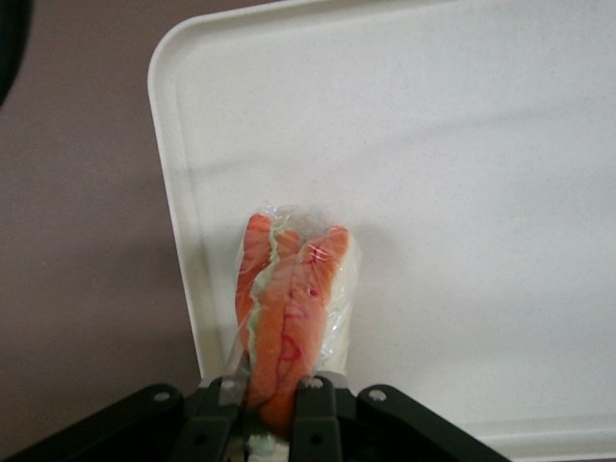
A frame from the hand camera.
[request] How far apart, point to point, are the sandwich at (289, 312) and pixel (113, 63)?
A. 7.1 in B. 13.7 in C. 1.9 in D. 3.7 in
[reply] A
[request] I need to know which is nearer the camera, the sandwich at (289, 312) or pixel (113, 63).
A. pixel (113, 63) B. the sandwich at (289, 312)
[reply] B
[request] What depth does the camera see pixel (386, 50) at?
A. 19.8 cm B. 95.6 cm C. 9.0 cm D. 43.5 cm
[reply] A
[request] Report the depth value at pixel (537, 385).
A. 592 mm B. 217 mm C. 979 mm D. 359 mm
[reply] B
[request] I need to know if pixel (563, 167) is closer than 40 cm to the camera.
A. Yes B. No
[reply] A
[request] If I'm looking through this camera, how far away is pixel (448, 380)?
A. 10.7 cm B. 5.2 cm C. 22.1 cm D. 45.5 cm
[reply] C
